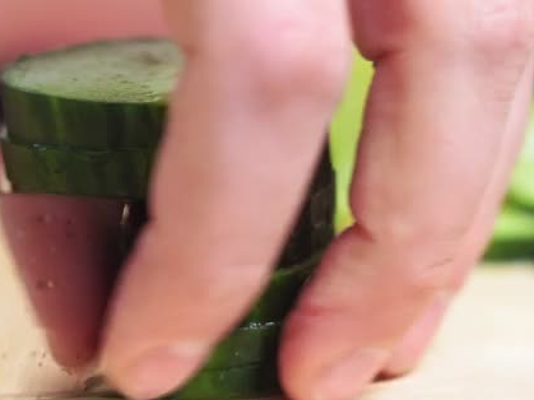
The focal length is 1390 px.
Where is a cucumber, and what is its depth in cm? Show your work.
Position in the image: (116, 154)
Endpoints: (35, 55), (277, 391)
Size in the image = sqrt((277 - 35)**2 + (391 - 55)**2) = 414 px
Physical size ~ 5.7 cm
Distance = focal length * physical size / size in the image = 1390 * 5.7 / 414 = 19.1 cm
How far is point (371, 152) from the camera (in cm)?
17.1
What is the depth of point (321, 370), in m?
0.19
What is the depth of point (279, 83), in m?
0.15
